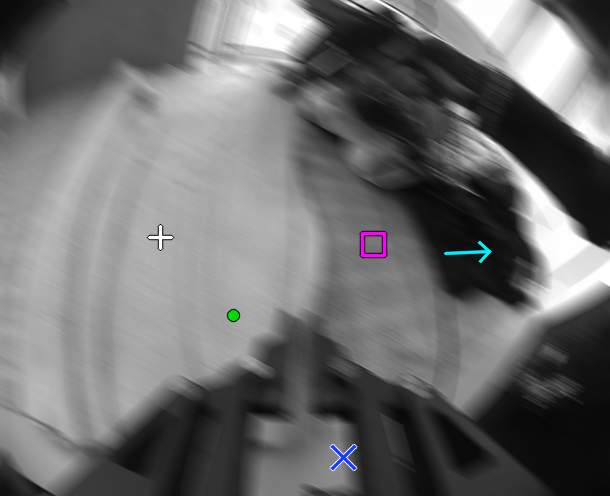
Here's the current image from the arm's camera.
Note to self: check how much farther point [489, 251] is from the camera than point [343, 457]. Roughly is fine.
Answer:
about 10 centimeters
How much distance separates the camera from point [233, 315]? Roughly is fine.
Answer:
about 14 centimeters
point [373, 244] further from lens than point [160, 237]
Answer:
yes
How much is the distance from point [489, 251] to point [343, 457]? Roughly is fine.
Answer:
about 27 centimeters
